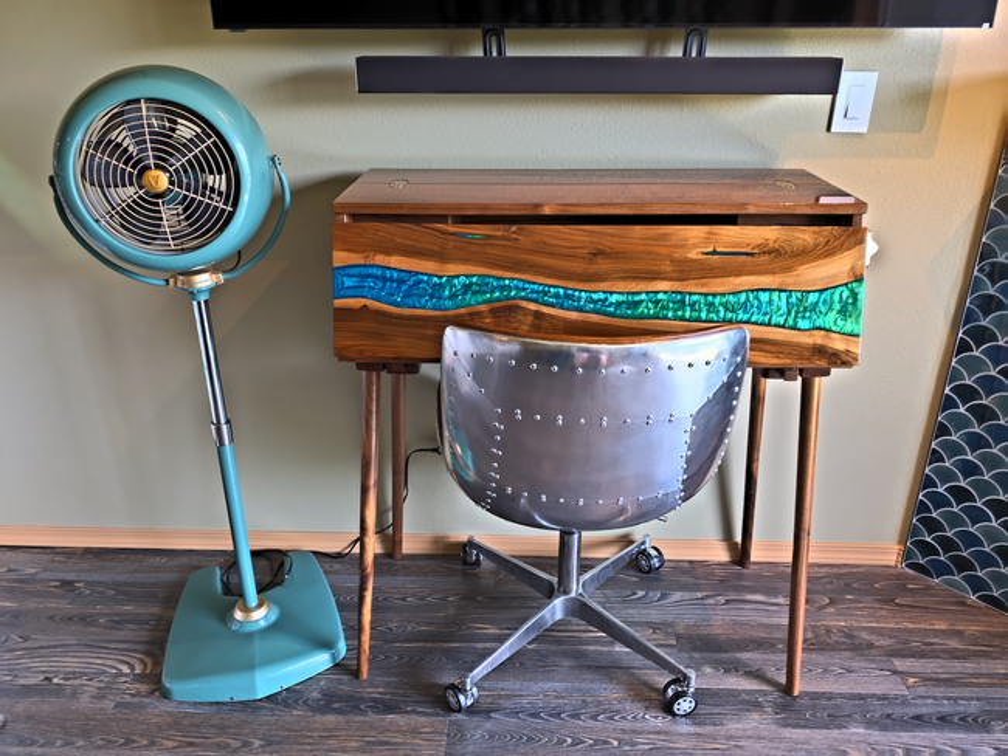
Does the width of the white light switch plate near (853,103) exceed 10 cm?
no

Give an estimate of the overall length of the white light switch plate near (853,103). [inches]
5

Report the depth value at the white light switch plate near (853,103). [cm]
215

